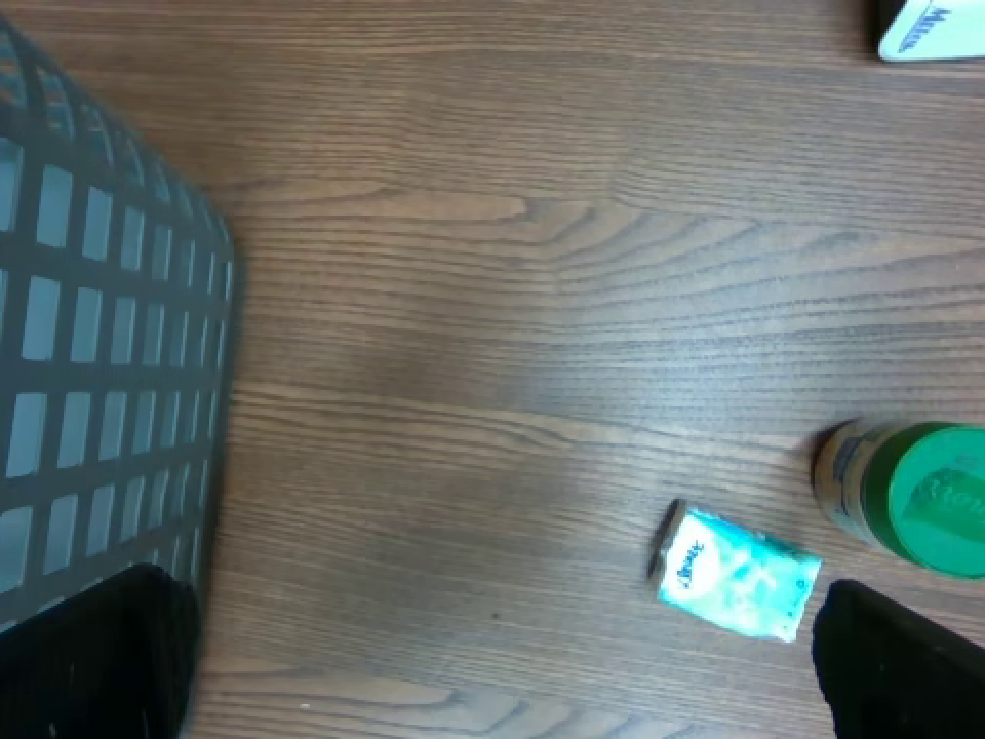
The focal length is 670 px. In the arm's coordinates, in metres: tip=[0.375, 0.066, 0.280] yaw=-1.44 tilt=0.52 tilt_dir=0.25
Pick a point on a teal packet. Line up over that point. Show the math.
Teal packet: pixel (731, 575)
Where the gripper would land: (531, 459)
Error right in the picture: about 0.104 m
Error up in the picture: about -0.057 m
Picture right, in the arm's axes = (cos(yaw), sin(yaw)) = (cos(-1.44), sin(-1.44)) = (0.130, -0.991)
Picture up, in the arm's axes = (-sin(yaw), cos(yaw)) = (0.991, 0.130)
Move = error right * picture right + error up * picture up = 0.104 * (0.130, -0.991) + (-0.057) * (0.991, 0.130) = (-0.043, -0.110) m
Goal = tip + move = (0.375, 0.066) + (-0.043, -0.110) = (0.332, -0.044) m
Length of the move = sqrt((-0.043)^2 + (-0.110)^2) = 0.118 m
Lined up before moving (within 0.02 m)? 0.118 >= 0.02, so no
